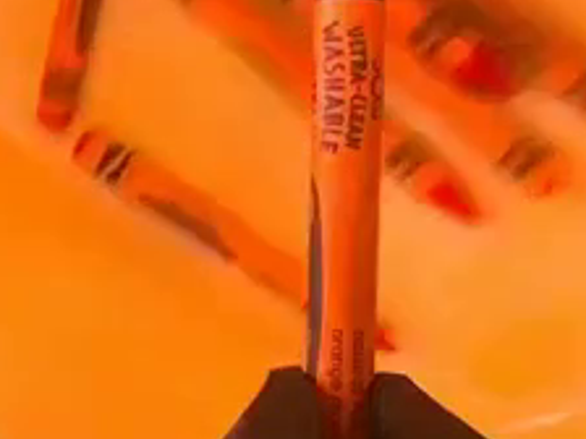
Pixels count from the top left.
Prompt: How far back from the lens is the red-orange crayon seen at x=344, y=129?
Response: About 9.4 cm

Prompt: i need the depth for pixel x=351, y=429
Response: About 9.1 cm

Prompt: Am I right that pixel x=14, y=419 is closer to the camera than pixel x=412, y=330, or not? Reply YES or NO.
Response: YES

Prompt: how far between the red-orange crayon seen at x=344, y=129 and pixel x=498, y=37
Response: About 9.1 cm

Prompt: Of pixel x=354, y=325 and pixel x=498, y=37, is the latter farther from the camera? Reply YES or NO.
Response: YES

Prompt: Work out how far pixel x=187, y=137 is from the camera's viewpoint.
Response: About 20.0 cm

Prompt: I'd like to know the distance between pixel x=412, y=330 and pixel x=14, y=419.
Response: About 9.3 cm

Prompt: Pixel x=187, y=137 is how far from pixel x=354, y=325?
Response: About 11.3 cm

